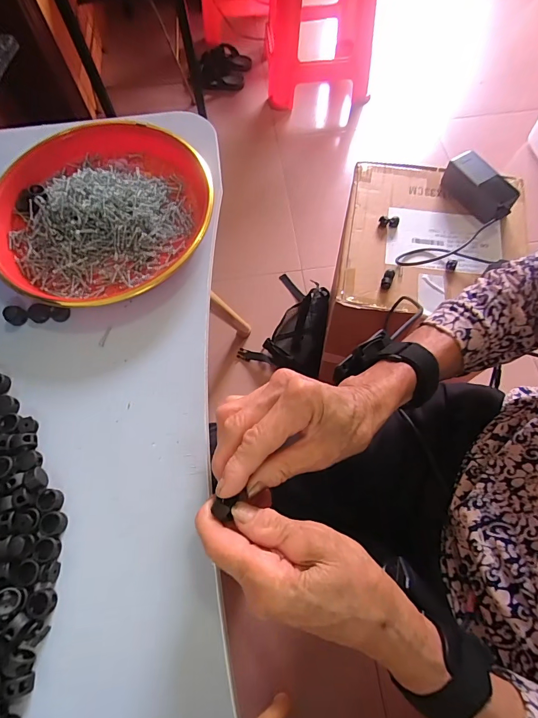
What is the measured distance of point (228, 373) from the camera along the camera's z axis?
109.8 cm

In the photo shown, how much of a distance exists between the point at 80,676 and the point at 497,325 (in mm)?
414

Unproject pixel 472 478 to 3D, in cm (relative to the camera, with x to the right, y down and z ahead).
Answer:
(19.3, 11.3, 35.9)

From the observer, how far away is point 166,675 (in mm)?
251

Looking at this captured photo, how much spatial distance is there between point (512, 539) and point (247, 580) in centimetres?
23.9

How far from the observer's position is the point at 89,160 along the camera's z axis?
16.36 inches

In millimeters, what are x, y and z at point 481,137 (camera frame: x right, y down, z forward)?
(865, -898, 1543)

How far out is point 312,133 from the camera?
157.9 centimetres

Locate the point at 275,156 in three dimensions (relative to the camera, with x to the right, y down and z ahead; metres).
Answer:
(0.026, -0.765, 1.433)

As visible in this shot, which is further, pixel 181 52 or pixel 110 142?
pixel 181 52

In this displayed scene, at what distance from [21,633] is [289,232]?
47.48 inches

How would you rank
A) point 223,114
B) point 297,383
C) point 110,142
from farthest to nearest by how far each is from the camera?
1. point 223,114
2. point 110,142
3. point 297,383

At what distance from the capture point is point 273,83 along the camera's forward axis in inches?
61.82

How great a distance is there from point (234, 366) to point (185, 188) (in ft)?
2.392

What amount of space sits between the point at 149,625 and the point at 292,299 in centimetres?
98.3

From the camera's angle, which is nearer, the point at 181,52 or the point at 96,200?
the point at 96,200

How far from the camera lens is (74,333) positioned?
35.1 cm

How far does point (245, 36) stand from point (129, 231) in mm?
1921

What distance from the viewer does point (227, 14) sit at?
5.491 feet

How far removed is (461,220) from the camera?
0.697m

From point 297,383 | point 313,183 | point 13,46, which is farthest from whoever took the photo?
point 313,183

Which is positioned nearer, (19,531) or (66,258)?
(19,531)

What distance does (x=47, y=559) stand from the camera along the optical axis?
0.275 meters
